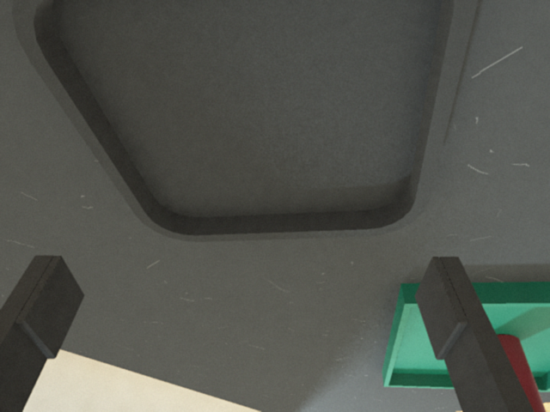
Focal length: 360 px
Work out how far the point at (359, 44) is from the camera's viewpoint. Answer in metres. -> 0.136m.
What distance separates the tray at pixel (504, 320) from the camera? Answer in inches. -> 11.8in.
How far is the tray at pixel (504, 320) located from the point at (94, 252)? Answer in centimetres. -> 32.8cm.
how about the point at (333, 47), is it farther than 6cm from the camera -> Yes.
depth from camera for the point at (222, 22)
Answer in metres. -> 0.134m.
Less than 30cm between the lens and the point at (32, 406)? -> No.
